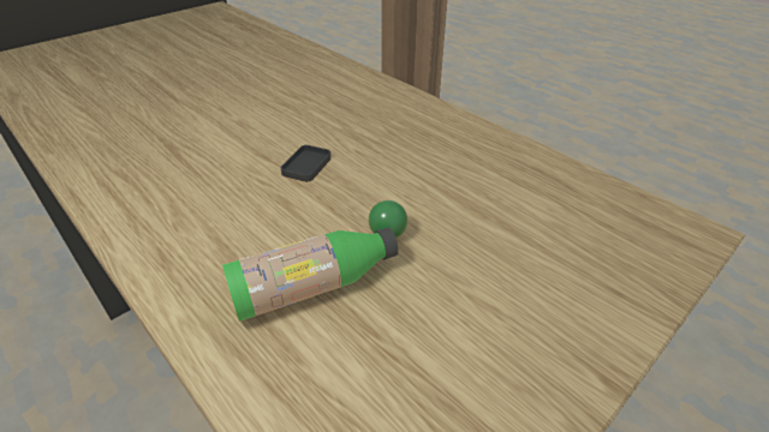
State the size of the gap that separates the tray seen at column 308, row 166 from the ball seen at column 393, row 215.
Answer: 11.7 centimeters.
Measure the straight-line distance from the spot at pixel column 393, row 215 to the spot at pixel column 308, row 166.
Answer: 18.3 centimeters.
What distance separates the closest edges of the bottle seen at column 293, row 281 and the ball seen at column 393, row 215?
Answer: 0.5 centimeters.
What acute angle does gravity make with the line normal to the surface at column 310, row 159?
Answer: 1 deg.
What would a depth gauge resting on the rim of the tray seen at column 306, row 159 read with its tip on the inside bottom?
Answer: 0.8 centimeters.
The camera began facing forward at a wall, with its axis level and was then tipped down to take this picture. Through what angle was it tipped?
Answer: 40 deg.
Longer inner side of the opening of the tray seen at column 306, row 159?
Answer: 6.1 centimeters.
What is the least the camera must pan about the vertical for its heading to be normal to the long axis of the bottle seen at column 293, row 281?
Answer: 25 deg.
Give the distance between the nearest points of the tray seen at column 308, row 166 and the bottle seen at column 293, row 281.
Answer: 14.3 centimeters.
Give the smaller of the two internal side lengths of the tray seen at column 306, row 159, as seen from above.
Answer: 4.1 centimeters.
